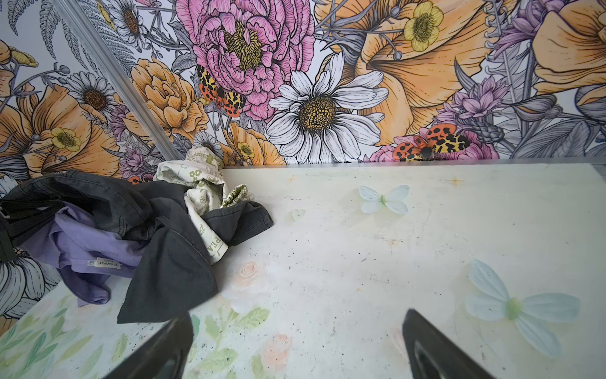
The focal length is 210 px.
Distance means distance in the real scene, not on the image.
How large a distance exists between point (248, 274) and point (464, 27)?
1.822 feet

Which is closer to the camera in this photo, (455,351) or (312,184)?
(455,351)

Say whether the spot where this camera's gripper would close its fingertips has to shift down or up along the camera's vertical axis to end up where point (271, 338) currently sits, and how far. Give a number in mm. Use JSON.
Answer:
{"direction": "down", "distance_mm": 143}

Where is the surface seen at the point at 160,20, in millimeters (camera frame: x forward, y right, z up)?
(538, -346, 428)

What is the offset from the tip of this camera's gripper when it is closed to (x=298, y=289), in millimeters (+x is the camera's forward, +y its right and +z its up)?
(268, 3, -91)

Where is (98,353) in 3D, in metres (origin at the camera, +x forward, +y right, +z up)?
(0.382, -0.360, -0.258)

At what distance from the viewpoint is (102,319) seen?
43.3 cm

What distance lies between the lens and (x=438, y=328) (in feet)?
0.893

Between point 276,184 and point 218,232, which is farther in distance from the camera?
point 276,184

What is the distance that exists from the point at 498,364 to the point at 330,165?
463mm

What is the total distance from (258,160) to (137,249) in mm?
435

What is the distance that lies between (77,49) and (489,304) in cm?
108.4

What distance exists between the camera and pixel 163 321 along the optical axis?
0.368 m

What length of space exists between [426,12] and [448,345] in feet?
1.578

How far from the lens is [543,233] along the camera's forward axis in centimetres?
31.7

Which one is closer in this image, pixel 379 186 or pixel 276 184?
pixel 379 186

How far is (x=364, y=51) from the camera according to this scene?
1.392 ft

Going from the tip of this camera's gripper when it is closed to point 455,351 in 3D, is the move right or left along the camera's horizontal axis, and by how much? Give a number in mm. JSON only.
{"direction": "right", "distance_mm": 52}

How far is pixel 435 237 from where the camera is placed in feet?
1.182

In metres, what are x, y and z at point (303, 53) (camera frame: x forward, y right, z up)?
(0.467, 0.014, 0.303)

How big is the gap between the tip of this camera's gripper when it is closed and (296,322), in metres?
0.261

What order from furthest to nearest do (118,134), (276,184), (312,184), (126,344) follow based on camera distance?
(118,134)
(276,184)
(312,184)
(126,344)

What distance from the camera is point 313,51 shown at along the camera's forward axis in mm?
458

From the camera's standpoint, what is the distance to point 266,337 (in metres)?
0.322

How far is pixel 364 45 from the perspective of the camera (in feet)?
1.373

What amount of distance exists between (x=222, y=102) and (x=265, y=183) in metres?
0.264

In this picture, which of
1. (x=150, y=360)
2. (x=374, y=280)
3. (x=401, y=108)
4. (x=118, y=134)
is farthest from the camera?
(x=118, y=134)
